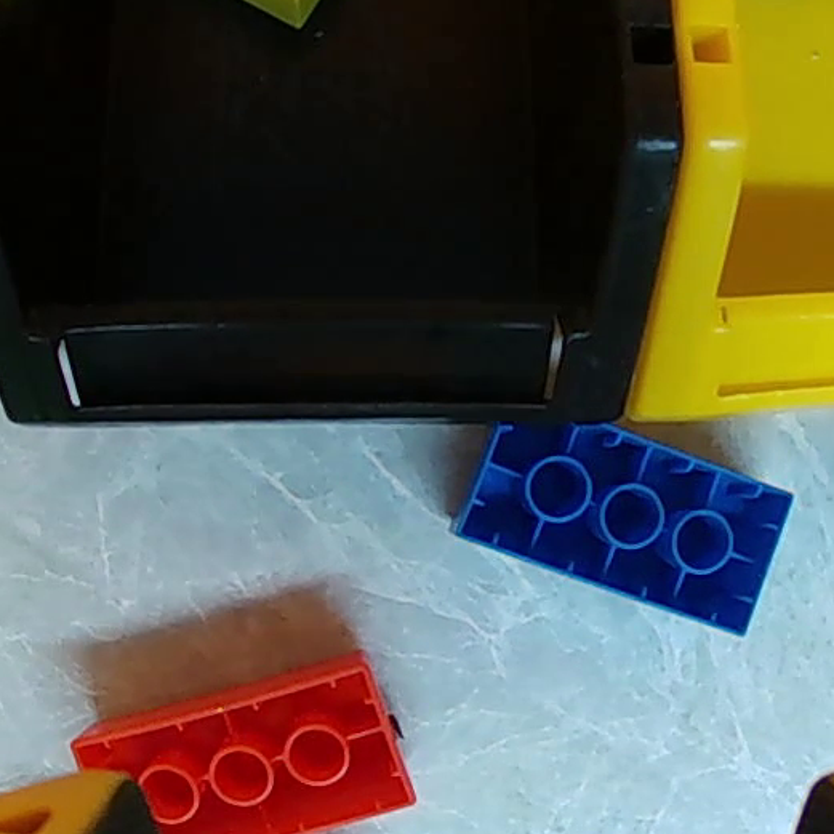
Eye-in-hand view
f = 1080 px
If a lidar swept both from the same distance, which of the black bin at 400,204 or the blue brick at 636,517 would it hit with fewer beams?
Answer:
the blue brick
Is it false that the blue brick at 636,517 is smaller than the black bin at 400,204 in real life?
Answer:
no
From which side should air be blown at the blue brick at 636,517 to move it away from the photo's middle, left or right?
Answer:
left
